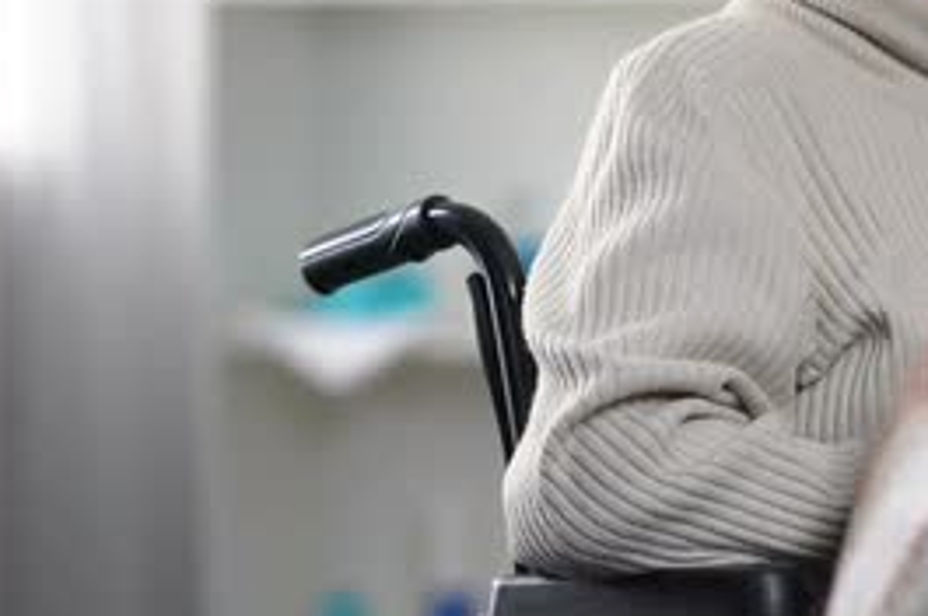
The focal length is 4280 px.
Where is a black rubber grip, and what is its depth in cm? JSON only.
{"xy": [372, 246], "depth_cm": 311.7}
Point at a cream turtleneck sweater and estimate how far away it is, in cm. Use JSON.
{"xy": [856, 260], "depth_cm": 292.3}
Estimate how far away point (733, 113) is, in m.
2.926
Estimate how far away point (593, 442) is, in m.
2.771
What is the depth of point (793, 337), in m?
2.873
